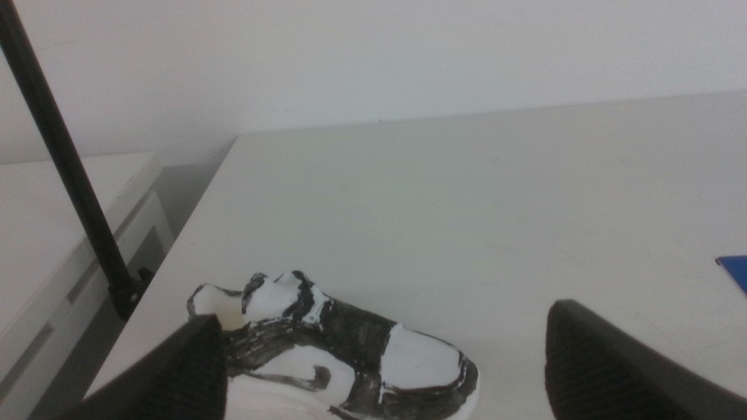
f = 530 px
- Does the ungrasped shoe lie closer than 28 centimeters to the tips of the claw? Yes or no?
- Yes
